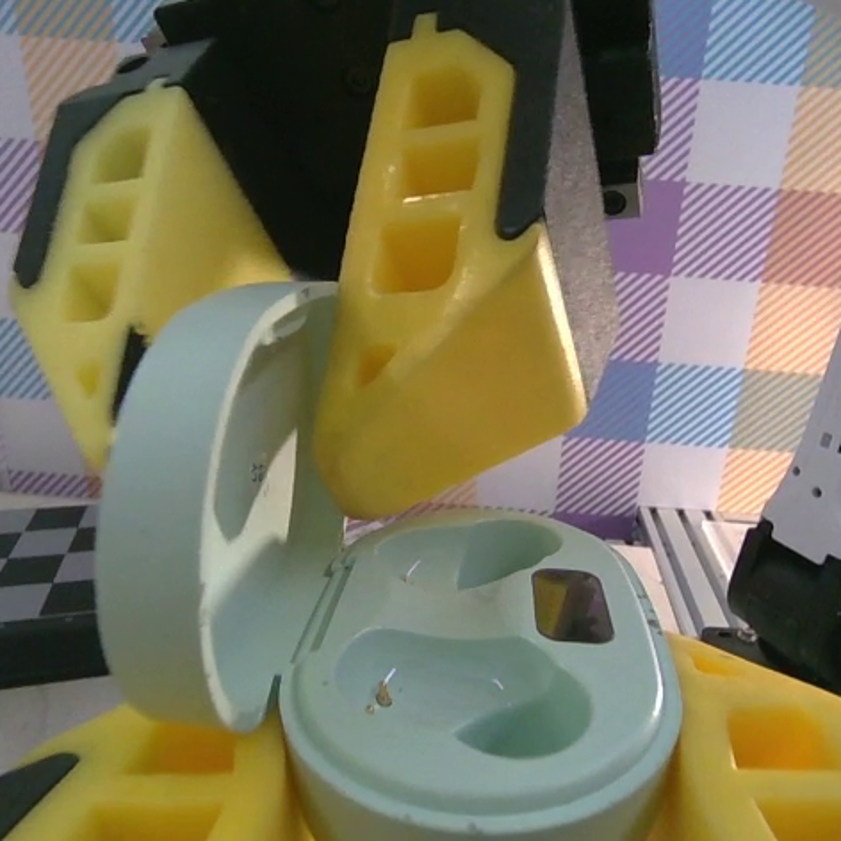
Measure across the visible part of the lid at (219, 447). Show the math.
Physical size ≈ 3.9 cm
Edges: (219, 294), (219, 724)
Size in the image = 724 - 294 = 430 px
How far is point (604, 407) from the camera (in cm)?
72.9
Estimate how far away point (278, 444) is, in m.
0.075
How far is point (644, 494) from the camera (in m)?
0.761
